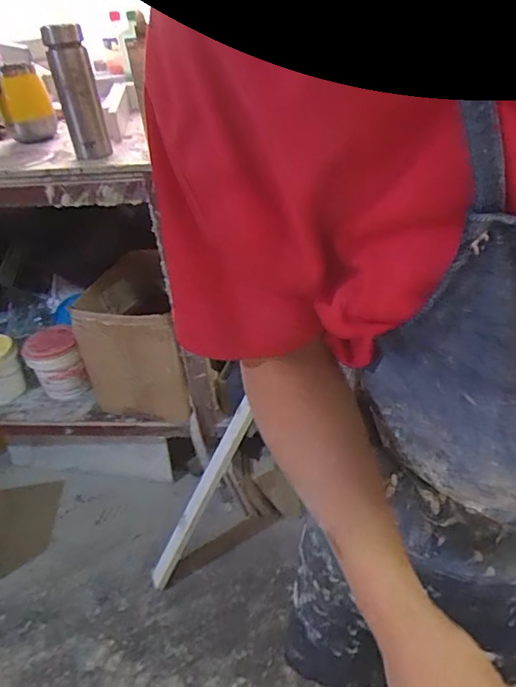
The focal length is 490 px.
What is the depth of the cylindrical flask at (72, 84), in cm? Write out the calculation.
Opposite edges: (58, 25), (97, 160)
True size ≈ 24.3 cm
Apparent size = √((97 − 58)² + (160 − 25)²) = 141 px
Depth = focal length × true size / apparent size = 490 × 24.3 / 141 = 84.4 cm
